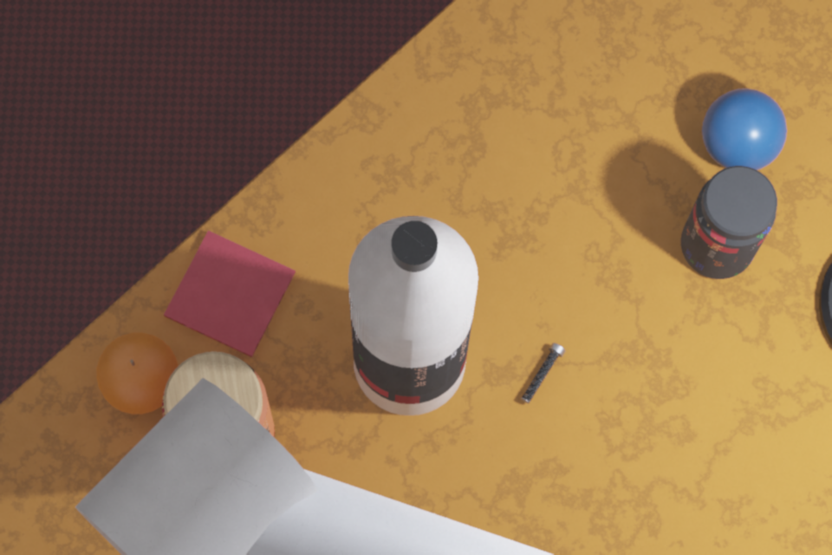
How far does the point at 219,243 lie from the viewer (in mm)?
1623

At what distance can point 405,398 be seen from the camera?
153.5cm

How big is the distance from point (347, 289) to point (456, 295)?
274 millimetres

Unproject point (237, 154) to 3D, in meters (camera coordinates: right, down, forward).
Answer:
(-0.230, -0.159, 2.633)

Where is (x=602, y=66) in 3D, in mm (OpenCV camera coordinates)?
(154, -174, 1676)

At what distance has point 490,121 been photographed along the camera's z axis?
166.1cm

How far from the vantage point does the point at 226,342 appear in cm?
160.0

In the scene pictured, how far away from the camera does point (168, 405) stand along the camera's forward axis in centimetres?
146.2

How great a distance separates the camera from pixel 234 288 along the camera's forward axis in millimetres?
1613

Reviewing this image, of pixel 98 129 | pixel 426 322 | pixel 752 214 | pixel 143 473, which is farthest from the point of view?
pixel 98 129

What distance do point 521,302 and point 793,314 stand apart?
0.22m

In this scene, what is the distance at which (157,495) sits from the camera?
105.0 cm

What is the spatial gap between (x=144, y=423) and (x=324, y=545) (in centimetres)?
52.6

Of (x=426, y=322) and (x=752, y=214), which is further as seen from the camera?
(x=752, y=214)

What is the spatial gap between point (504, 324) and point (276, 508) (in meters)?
0.57

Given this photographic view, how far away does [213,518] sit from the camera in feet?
3.45

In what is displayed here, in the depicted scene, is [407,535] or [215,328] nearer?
[407,535]

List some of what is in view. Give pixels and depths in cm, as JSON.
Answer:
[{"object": "bolt", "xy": [543, 371], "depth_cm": 159.4}, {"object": "tile", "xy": [230, 293], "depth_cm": 161.1}]
